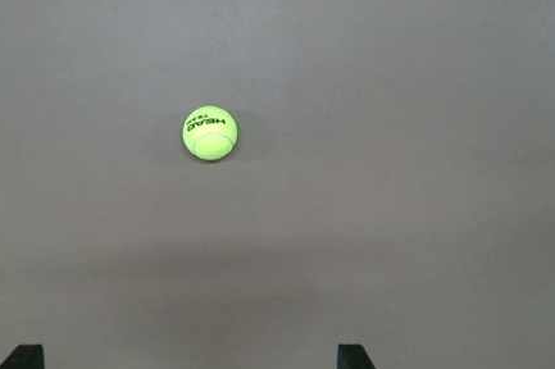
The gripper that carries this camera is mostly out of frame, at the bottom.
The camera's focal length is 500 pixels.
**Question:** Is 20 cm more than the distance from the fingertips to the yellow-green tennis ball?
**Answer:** No

